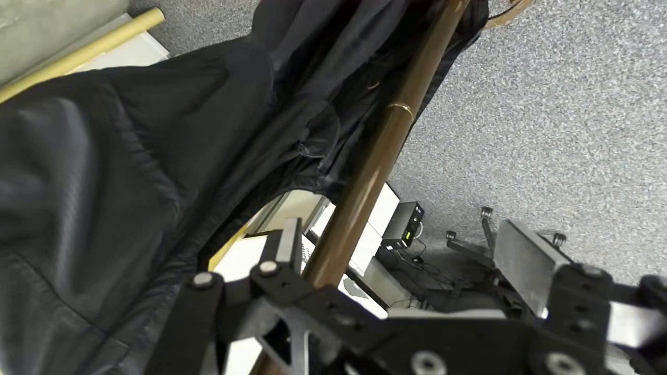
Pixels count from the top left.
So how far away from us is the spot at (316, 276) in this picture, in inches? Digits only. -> 13.4
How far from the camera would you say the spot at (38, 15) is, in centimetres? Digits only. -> 160.7
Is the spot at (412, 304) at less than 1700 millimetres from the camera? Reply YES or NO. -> NO
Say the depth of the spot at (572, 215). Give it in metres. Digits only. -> 1.775
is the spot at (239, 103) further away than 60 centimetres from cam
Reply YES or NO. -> NO
